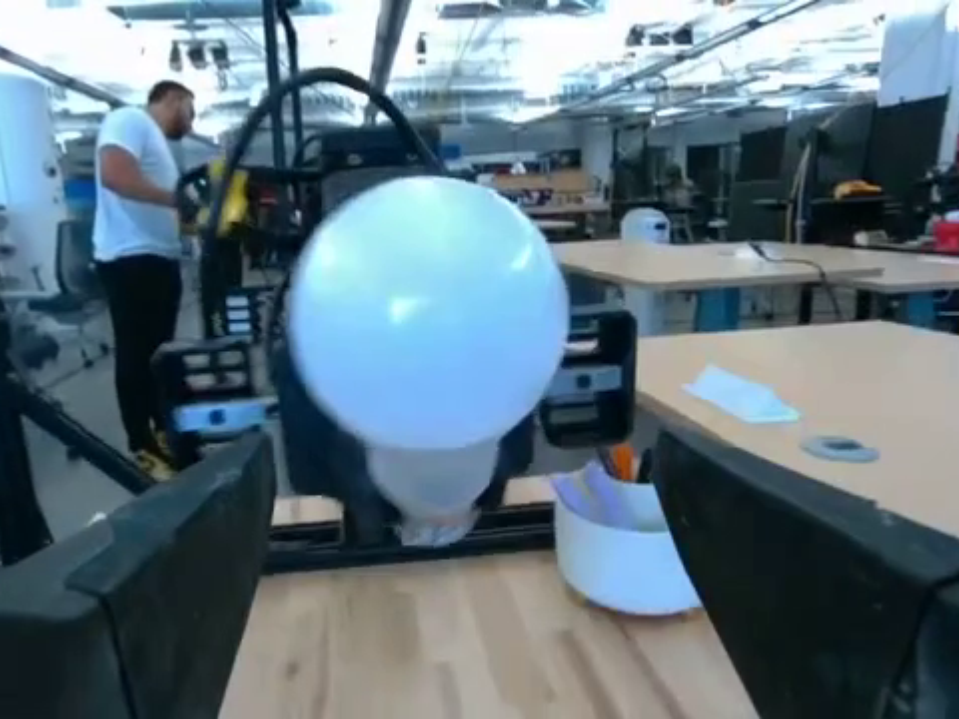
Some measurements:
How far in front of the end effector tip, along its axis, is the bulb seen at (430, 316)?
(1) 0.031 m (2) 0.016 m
1
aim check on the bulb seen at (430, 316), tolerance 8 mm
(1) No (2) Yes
1
